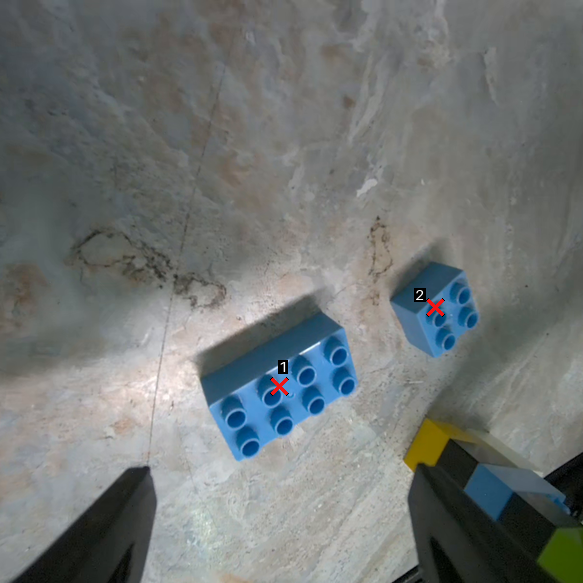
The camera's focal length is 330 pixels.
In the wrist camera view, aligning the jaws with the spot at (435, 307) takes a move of 2.9 inches to the right and 0.6 inches up.
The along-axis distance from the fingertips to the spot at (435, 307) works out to 2.9 inches.
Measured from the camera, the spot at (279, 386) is 5.2 inches away.
